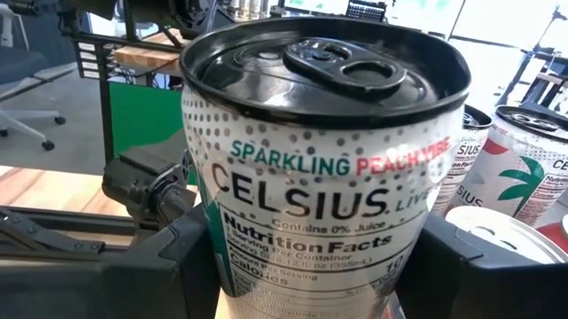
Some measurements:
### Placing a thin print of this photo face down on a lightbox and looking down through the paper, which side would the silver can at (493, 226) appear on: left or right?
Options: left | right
left

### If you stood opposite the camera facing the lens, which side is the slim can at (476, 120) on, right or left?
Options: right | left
left

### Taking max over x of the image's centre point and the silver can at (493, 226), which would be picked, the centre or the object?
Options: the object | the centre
the object

